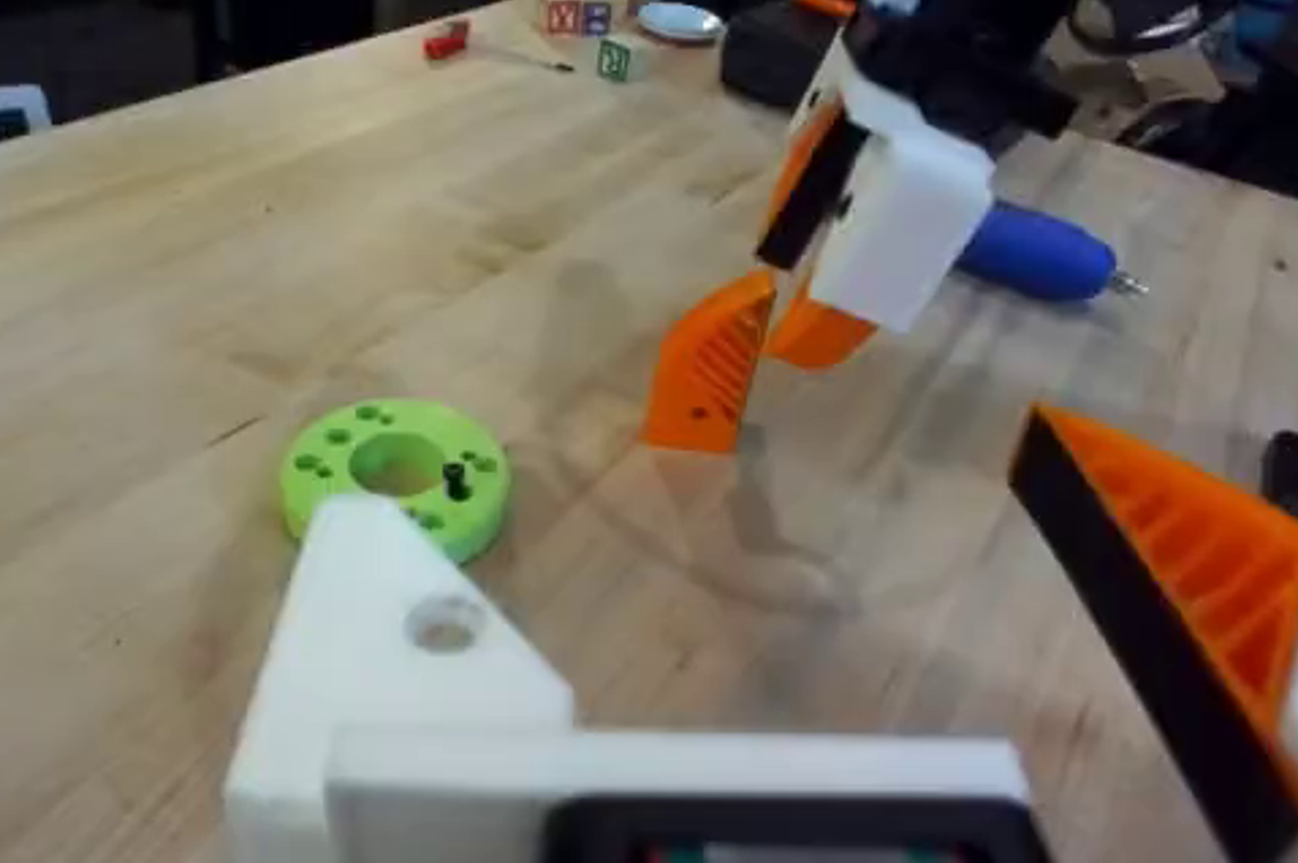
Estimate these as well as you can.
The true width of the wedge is 4.2 cm.
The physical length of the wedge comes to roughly 8.0 cm.
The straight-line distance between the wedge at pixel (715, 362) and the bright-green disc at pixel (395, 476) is 14.2 cm.
